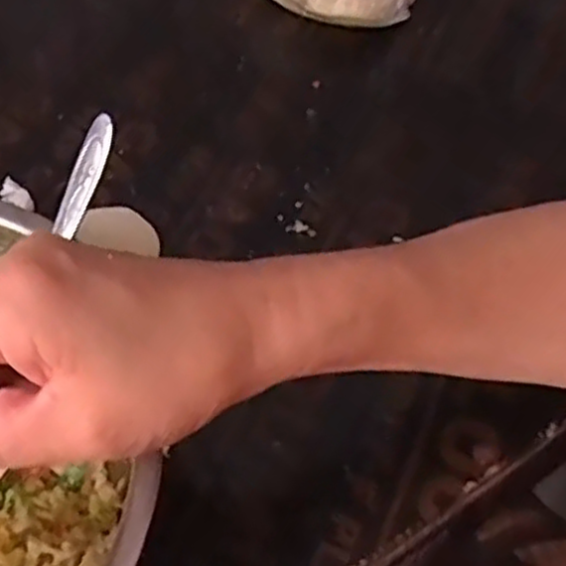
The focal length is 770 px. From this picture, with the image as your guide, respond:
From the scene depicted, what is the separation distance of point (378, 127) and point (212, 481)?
0.24 m

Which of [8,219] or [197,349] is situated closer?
[197,349]

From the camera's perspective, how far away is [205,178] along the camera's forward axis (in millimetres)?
461

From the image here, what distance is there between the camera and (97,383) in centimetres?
21.7

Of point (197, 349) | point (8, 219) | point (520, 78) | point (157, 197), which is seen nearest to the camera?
point (197, 349)

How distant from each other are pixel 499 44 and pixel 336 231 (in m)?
0.20

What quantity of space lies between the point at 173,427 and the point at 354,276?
2.99 inches

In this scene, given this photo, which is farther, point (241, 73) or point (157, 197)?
point (241, 73)

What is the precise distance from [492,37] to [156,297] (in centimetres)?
38.8

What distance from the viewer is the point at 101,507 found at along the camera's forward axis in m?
0.32

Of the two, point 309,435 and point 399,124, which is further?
point 399,124

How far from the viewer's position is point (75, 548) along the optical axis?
304 millimetres

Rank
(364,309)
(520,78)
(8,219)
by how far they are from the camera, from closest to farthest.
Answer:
(364,309), (8,219), (520,78)

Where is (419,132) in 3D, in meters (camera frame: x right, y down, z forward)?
(0.083, -0.092, 0.476)

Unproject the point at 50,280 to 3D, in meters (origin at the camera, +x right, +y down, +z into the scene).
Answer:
(-0.066, -0.001, 0.215)

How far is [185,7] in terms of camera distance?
21.16 inches

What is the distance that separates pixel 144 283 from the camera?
22.9 cm

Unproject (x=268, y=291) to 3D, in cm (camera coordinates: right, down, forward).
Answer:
(-0.5, 0.3, 24.6)

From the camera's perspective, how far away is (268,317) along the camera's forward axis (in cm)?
23.9

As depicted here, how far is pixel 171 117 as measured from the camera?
19.07 inches

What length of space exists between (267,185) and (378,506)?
194mm

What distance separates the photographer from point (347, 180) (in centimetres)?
45.8

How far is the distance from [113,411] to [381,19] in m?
0.37
